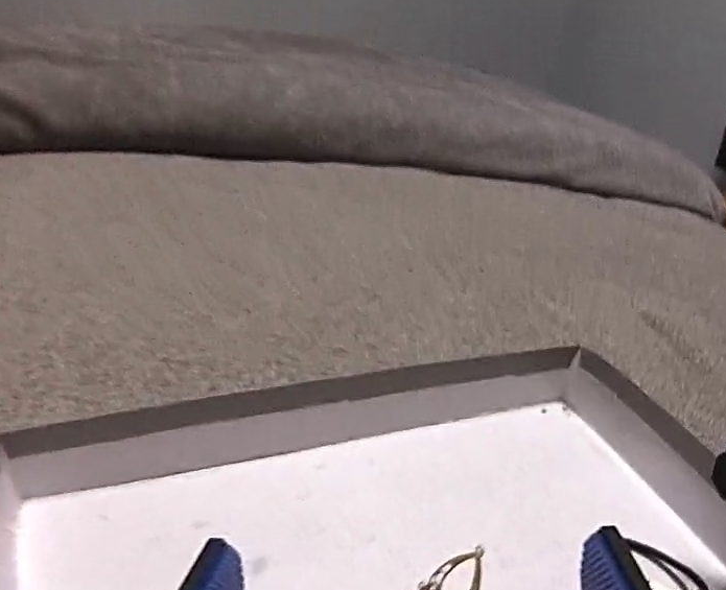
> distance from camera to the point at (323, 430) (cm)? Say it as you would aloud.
Twenty-eight centimetres.
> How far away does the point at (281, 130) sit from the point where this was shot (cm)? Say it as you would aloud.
Seventy-three centimetres.
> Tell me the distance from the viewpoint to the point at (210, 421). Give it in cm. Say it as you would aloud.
Twenty-six centimetres.
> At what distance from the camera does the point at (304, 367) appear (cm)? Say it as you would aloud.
Thirty-six centimetres.
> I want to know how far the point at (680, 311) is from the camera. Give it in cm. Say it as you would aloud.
Fifty-three centimetres.
